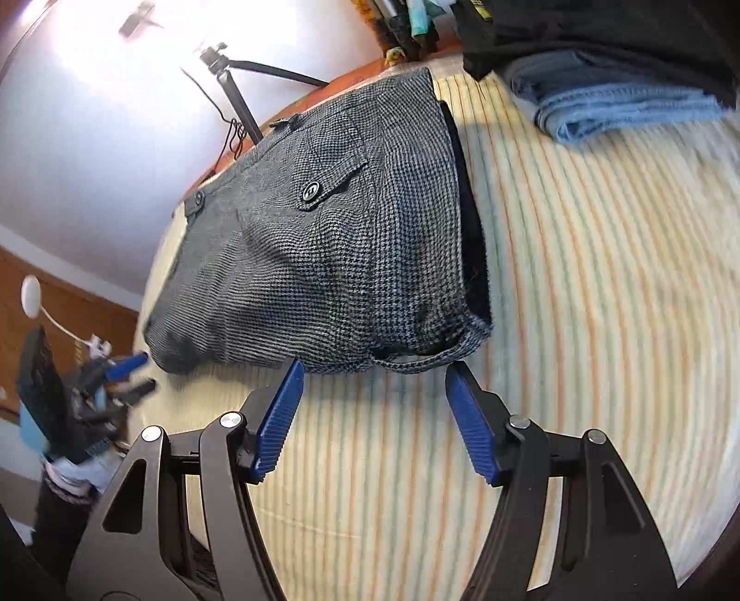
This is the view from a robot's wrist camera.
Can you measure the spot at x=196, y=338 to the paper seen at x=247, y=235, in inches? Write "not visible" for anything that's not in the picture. not visible
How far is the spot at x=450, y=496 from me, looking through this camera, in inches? around 4.3 inches
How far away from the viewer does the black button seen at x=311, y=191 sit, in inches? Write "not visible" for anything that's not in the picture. around 7.6 inches
